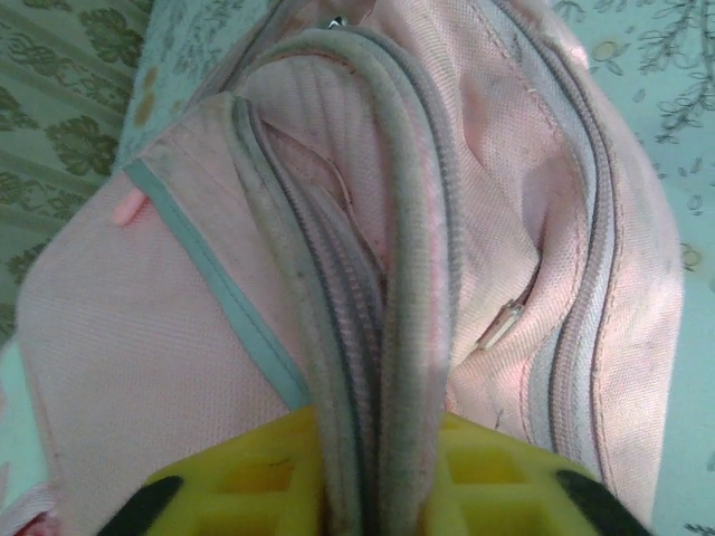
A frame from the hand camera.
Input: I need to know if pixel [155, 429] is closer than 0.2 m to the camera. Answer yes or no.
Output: yes
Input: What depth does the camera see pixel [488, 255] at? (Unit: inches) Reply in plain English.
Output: The distance between the lens and pixel [488, 255] is 3.8 in.
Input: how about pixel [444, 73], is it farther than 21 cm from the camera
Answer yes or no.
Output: no
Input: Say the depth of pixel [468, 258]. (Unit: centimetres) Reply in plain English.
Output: Pixel [468, 258] is at a depth of 9.6 cm.
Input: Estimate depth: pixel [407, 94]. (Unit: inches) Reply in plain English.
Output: Pixel [407, 94] sits 3.4 in from the camera.
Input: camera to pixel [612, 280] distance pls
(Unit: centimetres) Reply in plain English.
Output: The z-distance from the camera to pixel [612, 280] is 10.5 cm.
